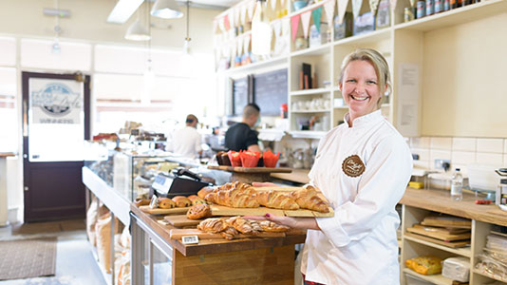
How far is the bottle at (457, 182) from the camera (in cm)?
341.2
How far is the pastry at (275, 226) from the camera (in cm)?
198.0
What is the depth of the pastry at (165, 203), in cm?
236.9
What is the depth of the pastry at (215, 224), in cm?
194.9
